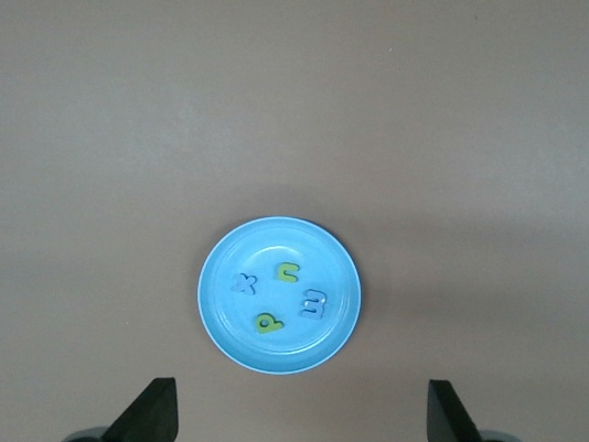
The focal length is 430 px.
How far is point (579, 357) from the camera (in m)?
0.579
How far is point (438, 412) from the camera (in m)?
0.136
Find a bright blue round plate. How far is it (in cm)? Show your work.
Pixel: (279, 292)
Endpoints: (197, 295), (360, 295)
Size in the image = 360 - 197 = 163 px
Physical size: about 20.0 cm
Depth = focal length * physical size / size in the image = 430 * 20.0 / 163 = 52.8 cm
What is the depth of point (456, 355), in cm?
57.1
